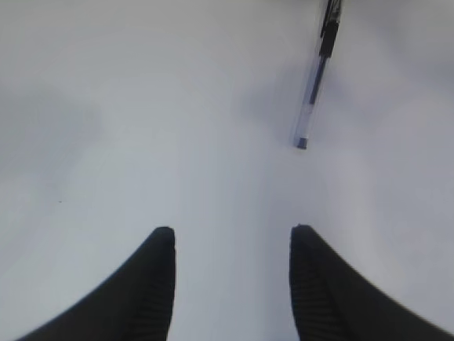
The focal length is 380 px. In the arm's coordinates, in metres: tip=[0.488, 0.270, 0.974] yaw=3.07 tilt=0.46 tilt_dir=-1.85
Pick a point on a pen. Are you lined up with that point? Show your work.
Pen: at (334, 5)
Going straight down, the gripper lands at: (205, 209)
Offset right in the picture ≈ 0.109 m
Offset up in the picture ≈ 0.174 m
Picture right, in the arm's axes = (cos(yaw), sin(yaw)) = (cos(3.07), sin(3.07)) = (-0.997, 0.072)
Picture up, in the arm's axes = (-sin(yaw), cos(yaw)) = (-0.072, -0.997)
Move = offset right * picture right + offset up * picture up = 0.109 * (-0.997, 0.072) + 0.174 * (-0.072, -0.997) = (-0.121, -0.166) m
New position = tip + move = (0.488, 0.270) + (-0.121, -0.166) = (0.367, 0.104) m
Distance to move = sqrt((-0.121)^2 + (-0.166)^2) = 0.205 m
Lined up (within 0.02 m)? 0.205 >= 0.02, so no
